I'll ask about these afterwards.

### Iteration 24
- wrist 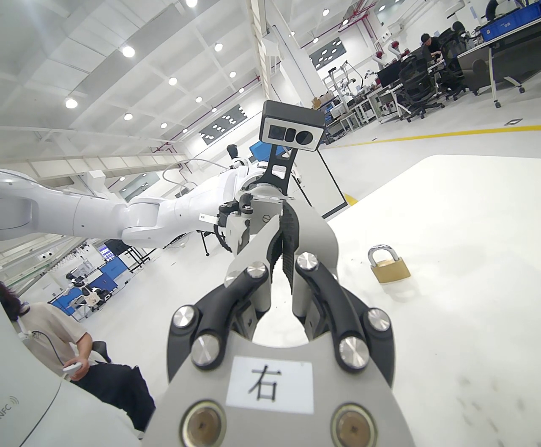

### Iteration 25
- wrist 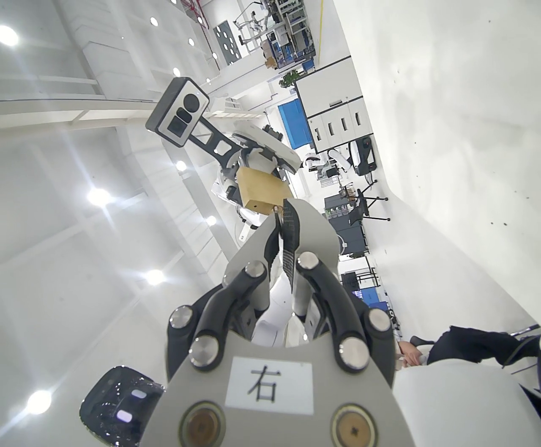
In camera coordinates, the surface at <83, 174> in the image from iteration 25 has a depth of 2.88 meters.
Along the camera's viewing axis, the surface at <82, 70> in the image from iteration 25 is 2.74 meters out.
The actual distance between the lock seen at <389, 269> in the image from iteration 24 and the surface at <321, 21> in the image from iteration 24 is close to 7.02 meters.
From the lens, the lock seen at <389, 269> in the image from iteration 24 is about 0.28 meters away.
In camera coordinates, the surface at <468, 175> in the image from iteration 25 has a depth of 0.20 meters.
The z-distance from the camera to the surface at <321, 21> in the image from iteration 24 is 4.96 meters.
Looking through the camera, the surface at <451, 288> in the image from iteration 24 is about 0.23 meters away.
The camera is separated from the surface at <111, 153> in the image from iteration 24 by 4.77 meters.
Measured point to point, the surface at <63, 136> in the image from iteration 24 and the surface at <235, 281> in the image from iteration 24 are 5.34 meters apart.
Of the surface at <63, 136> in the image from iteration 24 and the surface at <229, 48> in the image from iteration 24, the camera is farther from the surface at <229, 48> in the image from iteration 24.
